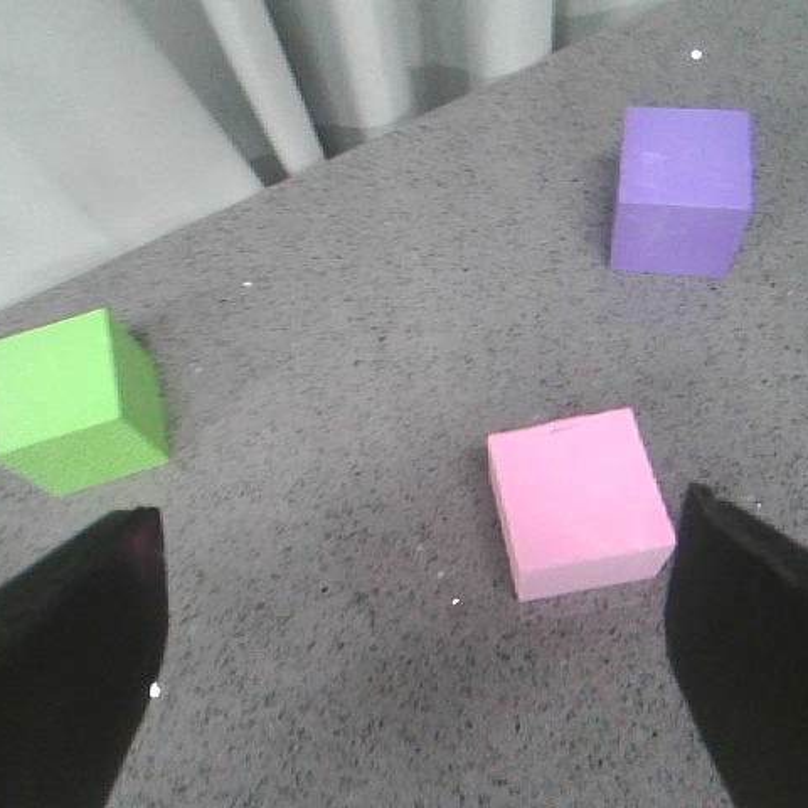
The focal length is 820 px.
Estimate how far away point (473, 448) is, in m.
0.41
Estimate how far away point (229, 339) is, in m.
0.45
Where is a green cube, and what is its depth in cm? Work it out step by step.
Position in the image: (71, 386)
Edges: (47, 326), (95, 484)
Span in pixels = √((95 − 47)² + (484 − 326)²) = 165 px
Real span ≈ 8.2 cm
Depth = focal length × real span / span in pixels = 820 × 8.2 / 165 = 40.8 cm
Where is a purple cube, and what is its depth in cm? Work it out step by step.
Position in the image: (685, 194)
Edges: (679, 273), (689, 110)
Span in pixels = √((689 − 679)² + (273 − 110)²) = 163 px
Real span ≈ 8.0 cm
Depth = focal length × real span / span in pixels = 820 × 8.0 / 163 = 40.2 cm
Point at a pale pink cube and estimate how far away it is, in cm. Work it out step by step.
Position in the image: (584, 520)
Edges: (564, 419), (599, 586)
Span in pixels = √((599 − 564)² + (586 − 419)²) = 171 px
Real span ≈ 7.4 cm
Depth = focal length × real span / span in pixels = 820 × 7.4 / 171 = 35.5 cm
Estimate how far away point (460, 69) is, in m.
0.53
